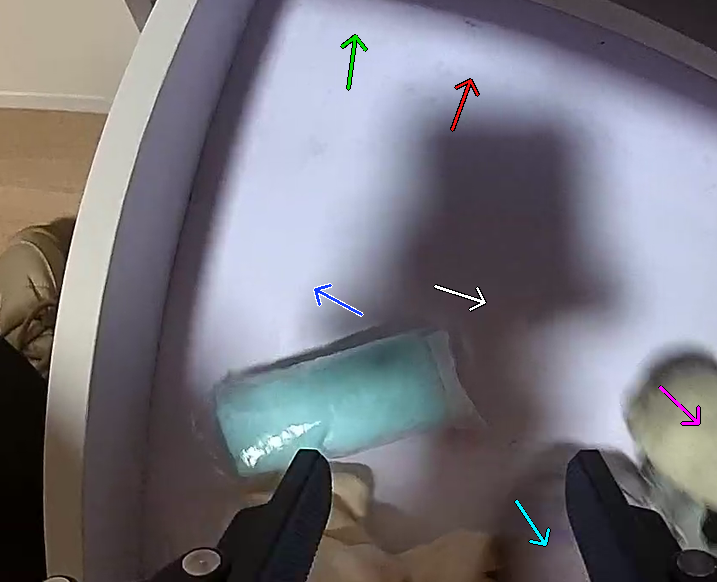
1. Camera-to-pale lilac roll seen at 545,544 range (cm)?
22.4
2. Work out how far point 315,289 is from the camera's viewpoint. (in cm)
23.7
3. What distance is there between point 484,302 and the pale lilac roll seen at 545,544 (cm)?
12.4
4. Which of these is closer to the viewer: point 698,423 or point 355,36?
point 698,423
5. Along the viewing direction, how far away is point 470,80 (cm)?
25.4
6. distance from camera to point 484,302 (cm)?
24.5
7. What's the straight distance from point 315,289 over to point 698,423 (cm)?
19.3
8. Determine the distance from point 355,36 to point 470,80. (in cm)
6.4
